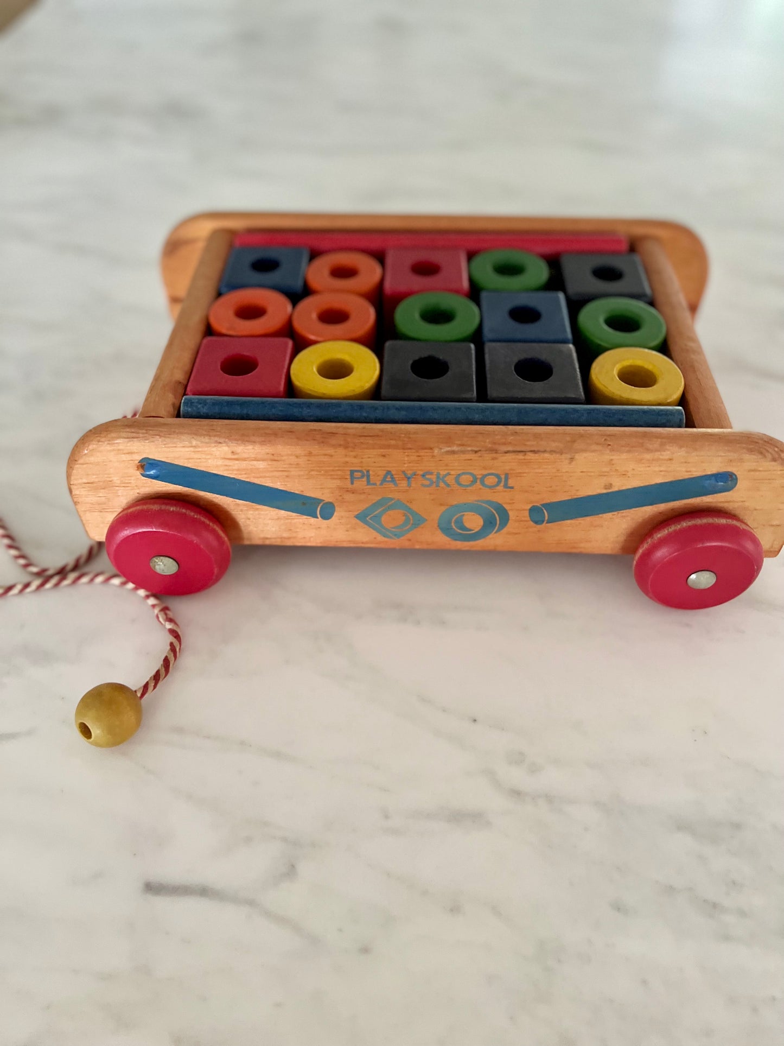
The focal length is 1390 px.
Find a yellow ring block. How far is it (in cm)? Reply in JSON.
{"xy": [635, 379], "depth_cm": 62.0}
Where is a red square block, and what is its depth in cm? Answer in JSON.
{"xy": [242, 367], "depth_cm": 62.8}
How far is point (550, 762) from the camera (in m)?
0.572
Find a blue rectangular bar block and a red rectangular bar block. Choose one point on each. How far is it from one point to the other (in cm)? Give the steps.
Blue rectangular bar block: at (427, 412), depth ~ 59.1 cm
Red rectangular bar block: at (441, 239), depth ~ 70.3 cm
Difference in the image plane ~ 9.7 cm
Depth difference = 70.3 - 59.1 = 11.2 cm
Straight-line distance = sqrt(difference in the image plane**2 + depth difference**2) = sqrt(9.7**2 + 11.2**2) = 14.8 cm
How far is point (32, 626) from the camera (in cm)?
62.2
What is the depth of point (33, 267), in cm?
85.5
